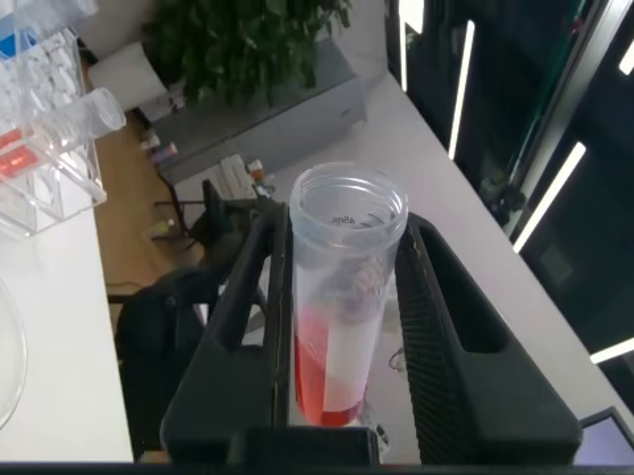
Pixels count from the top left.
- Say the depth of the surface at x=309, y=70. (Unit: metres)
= 3.120
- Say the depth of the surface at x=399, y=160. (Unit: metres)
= 3.812
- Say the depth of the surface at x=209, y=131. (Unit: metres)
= 3.272
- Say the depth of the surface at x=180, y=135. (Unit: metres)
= 3.311
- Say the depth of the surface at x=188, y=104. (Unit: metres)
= 3.041
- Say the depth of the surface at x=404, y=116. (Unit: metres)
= 3.920
